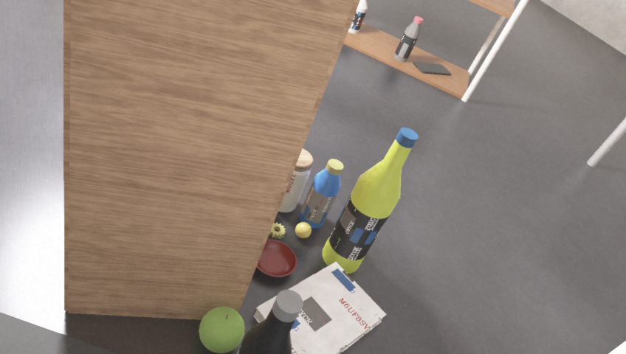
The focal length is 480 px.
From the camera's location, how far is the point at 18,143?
870 millimetres

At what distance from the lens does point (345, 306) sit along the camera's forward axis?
80.2cm

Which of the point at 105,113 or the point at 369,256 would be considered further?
the point at 369,256

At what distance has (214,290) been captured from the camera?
0.680 meters

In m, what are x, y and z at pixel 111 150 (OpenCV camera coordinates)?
(-0.208, -0.028, 0.496)

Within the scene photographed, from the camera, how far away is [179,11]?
41.0 cm

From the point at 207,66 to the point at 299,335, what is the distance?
0.454 meters

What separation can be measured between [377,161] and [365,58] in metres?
0.600

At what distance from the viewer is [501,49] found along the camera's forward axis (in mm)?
2292

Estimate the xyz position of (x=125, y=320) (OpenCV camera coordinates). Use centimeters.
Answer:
(-26.8, 20.6, 68.5)

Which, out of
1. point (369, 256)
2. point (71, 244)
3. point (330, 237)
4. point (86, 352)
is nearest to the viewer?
point (71, 244)

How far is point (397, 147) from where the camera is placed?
0.738m

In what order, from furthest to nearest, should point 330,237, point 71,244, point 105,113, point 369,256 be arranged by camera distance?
point 369,256 → point 330,237 → point 71,244 → point 105,113

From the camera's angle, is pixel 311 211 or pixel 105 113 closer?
pixel 105 113

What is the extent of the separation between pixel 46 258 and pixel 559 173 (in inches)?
55.10

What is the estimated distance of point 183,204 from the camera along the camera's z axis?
0.561 metres

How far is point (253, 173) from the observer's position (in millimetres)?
544

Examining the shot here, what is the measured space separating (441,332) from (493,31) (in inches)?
51.31

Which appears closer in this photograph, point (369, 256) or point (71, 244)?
point (71, 244)

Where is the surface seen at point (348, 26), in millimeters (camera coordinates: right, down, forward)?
(33, -140, 445)

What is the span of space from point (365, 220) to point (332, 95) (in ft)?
2.199

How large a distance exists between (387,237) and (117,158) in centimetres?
63.1

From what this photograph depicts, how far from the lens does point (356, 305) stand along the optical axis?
811mm
